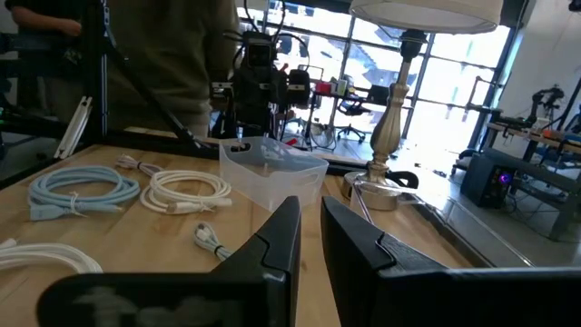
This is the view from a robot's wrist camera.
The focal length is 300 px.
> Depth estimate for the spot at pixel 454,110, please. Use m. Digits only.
4.37
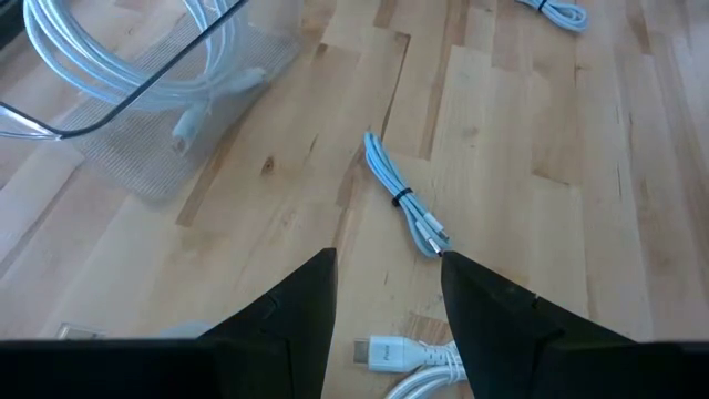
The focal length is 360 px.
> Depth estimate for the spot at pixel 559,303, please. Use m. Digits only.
0.26
